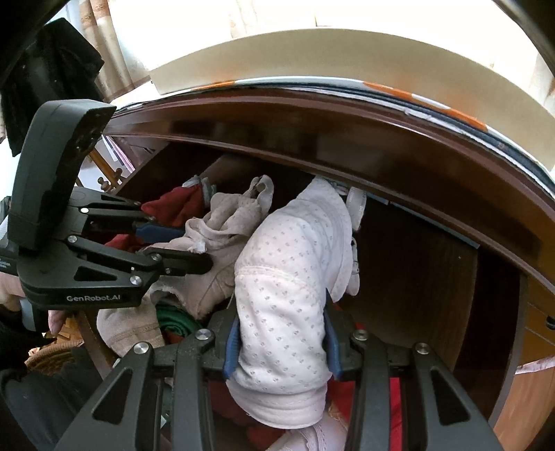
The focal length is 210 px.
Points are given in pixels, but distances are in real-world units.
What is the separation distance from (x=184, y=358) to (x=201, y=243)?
0.356ft

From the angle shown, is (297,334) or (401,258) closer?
(297,334)

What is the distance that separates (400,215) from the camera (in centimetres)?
20.9

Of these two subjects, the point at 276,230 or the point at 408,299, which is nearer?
the point at 276,230

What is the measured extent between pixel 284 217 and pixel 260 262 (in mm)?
28

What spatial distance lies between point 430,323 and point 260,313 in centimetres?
18.2

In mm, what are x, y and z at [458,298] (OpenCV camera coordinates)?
(187, 64, 157)

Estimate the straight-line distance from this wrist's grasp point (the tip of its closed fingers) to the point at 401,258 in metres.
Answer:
0.14

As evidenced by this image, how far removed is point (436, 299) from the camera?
16.4 cm

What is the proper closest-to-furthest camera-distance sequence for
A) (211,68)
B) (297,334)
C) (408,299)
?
(297,334) → (211,68) → (408,299)

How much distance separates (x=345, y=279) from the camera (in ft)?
0.42

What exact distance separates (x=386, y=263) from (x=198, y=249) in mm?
174

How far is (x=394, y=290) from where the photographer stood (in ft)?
0.59

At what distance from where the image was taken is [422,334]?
155mm

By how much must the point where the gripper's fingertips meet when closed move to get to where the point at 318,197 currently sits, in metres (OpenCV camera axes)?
(0.024, -0.062, 0.004)

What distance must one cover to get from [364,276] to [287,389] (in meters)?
0.15

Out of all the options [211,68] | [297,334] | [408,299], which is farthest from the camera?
[408,299]

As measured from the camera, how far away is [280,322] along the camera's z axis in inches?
3.05

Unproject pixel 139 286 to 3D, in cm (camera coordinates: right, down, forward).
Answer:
(-7.8, 2.8, 9.9)

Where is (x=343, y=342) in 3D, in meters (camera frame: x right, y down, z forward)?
(0.024, 0.040, 0.071)

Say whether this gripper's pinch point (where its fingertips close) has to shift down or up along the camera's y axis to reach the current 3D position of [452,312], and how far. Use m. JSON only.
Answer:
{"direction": "down", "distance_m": 0.041}

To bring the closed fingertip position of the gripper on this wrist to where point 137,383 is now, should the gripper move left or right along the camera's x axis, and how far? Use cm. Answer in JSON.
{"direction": "left", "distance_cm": 4.2}

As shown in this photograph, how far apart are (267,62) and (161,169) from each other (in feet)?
0.83

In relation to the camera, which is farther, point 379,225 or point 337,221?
point 379,225

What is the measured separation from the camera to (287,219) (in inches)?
4.18

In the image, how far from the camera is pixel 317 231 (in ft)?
0.35

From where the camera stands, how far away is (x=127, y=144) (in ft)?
1.44
